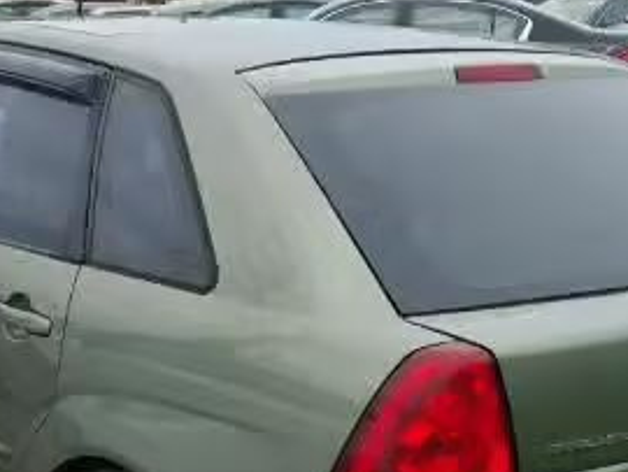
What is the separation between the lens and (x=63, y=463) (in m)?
2.98

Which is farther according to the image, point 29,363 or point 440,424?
point 29,363

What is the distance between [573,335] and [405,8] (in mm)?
10341

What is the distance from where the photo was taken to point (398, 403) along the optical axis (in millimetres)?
2385

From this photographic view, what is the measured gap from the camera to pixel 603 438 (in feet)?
8.03

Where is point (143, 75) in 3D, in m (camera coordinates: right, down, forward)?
(-0.37, -0.35, 3.16)

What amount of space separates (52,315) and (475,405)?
3.47ft

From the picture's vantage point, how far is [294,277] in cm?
262

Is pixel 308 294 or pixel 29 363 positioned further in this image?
pixel 29 363

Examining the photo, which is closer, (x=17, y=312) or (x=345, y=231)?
(x=345, y=231)

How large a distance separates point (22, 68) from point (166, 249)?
88 centimetres

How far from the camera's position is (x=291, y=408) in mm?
2485

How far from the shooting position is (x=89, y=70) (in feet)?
10.9

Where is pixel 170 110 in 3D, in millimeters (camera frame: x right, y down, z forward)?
(-298, -260, 3039)

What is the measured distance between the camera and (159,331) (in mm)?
2776

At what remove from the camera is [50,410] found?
3.01 metres

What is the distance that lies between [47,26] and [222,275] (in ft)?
4.13

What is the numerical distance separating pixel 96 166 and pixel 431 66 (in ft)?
2.50

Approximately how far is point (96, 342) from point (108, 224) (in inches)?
11.3

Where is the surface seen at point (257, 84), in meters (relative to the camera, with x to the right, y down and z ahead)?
(-0.12, -0.31, 3.01)

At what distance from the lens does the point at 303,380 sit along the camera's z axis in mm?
2488
